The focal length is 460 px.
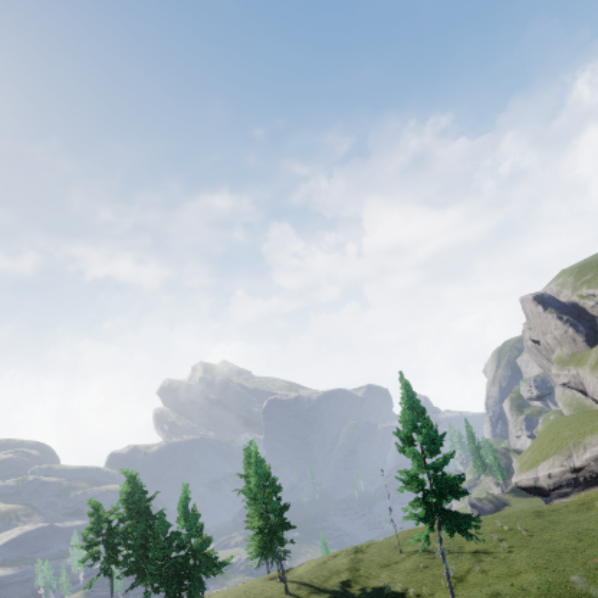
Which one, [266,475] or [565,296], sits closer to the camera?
[266,475]

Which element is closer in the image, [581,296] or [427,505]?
[427,505]

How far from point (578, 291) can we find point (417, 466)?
61311 millimetres

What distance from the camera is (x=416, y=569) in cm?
3902

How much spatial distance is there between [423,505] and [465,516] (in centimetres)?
270

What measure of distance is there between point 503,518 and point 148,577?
114 feet

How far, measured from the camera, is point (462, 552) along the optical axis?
4042 cm

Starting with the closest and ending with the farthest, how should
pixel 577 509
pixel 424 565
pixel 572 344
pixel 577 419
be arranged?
pixel 424 565 → pixel 577 509 → pixel 577 419 → pixel 572 344

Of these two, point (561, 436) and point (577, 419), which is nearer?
point (561, 436)

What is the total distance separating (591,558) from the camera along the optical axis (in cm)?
3337

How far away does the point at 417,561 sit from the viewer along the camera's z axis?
39.7 meters

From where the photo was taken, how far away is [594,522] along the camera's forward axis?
39.5 m

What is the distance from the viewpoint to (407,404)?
104ft

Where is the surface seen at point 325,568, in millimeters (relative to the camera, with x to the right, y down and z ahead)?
(2605, 26928, 43853)

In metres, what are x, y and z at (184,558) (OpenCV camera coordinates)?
(-9.37, 21.41, 36.12)

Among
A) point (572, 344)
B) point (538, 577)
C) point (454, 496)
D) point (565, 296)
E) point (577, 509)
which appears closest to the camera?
point (454, 496)

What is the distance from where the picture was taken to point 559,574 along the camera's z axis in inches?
1258

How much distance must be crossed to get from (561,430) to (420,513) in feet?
126

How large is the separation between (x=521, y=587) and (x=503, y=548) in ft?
27.3

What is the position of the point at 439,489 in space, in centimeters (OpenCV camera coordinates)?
(922, 1273, 2966)

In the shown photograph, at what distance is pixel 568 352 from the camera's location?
7451 cm

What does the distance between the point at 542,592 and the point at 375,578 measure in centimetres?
1481

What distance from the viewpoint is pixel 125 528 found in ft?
131
